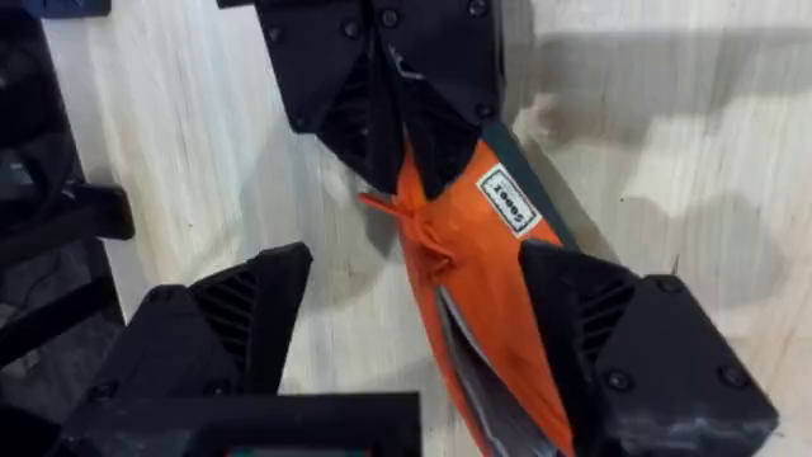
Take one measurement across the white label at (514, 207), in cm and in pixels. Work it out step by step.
Real span ≈ 3.7 cm
Edges: (487, 172), (530, 229)
Apparent span = √((530 - 487)² + (229 - 172)²) = 71 px
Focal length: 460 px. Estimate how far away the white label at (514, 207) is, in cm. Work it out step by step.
Depth = focal length · real span / apparent span = 460 · 3.7 / 71 = 24.0 cm
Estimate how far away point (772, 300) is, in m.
0.263
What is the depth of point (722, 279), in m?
0.267
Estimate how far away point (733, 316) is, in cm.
27.2
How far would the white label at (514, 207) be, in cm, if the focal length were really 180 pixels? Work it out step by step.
Depth = focal length · real span / apparent span = 180 · 3.7 / 71 = 9.4 cm
